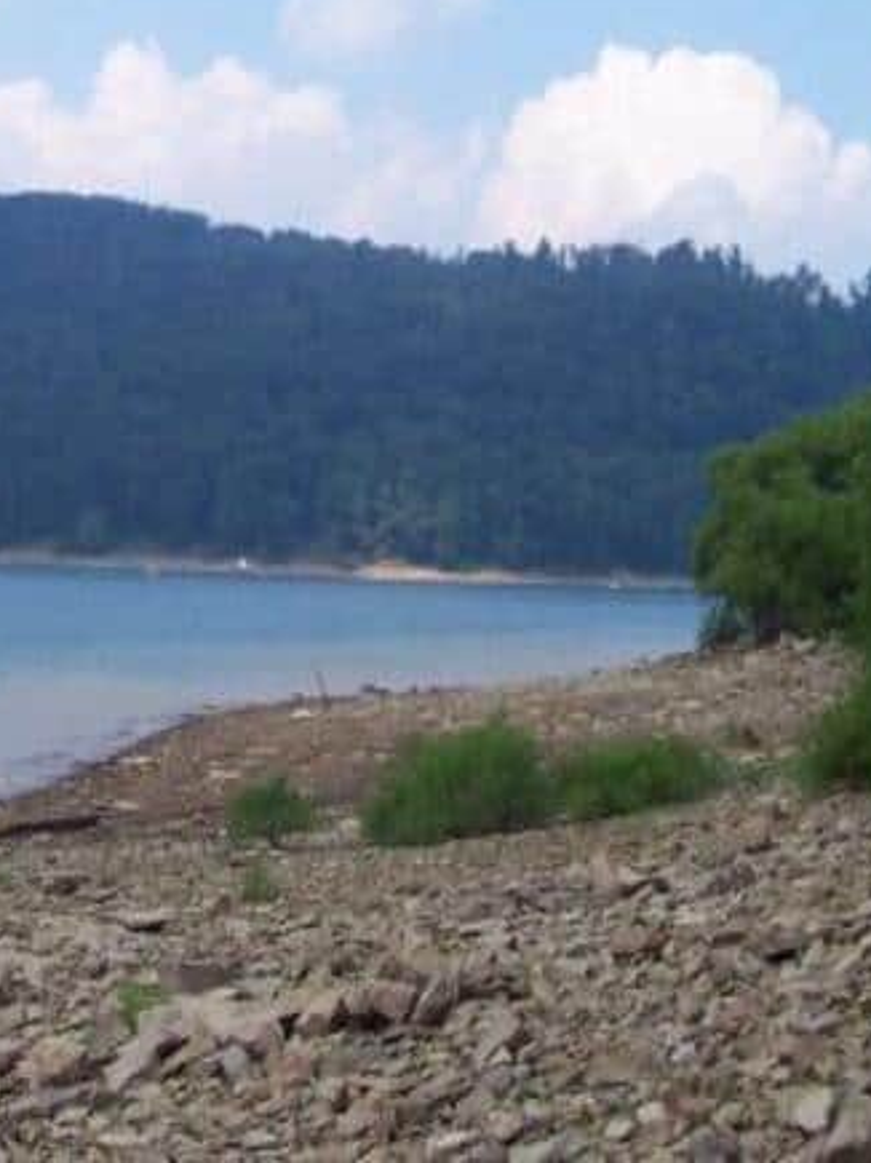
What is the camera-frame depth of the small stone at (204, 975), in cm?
1276.6
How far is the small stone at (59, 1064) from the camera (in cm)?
1128.9
